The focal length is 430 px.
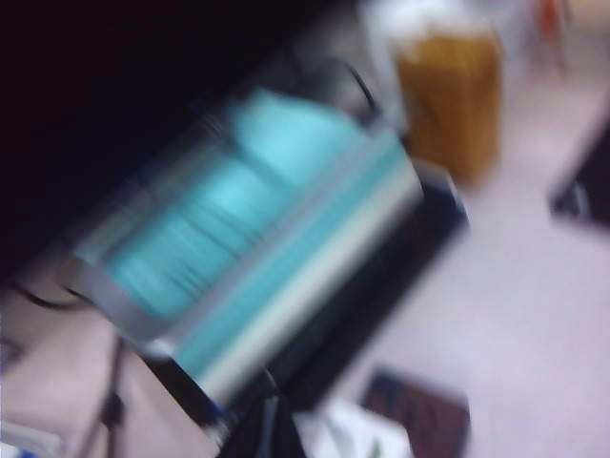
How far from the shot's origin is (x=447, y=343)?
356mm

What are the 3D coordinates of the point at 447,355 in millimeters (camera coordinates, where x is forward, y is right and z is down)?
(350, 108, 101)

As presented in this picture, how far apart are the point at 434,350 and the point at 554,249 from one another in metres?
0.144

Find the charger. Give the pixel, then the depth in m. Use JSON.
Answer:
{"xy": [355, 434], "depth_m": 0.232}

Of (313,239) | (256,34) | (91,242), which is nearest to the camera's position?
(256,34)

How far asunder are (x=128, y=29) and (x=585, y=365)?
0.376 m

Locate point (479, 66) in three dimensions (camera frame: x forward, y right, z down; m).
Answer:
(0.360, 0.138, -0.135)

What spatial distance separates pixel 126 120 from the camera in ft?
0.848

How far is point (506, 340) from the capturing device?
1.135 feet

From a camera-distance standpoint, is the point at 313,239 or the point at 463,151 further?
the point at 463,151

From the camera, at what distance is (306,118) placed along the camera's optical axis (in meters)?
0.440

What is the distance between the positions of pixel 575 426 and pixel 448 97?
27.3 centimetres

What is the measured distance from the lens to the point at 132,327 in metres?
0.318

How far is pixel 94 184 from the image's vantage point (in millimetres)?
260

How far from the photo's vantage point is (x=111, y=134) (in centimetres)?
25.6

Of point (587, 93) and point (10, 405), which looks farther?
point (587, 93)

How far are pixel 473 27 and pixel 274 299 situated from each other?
0.327 meters

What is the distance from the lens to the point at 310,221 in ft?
1.134
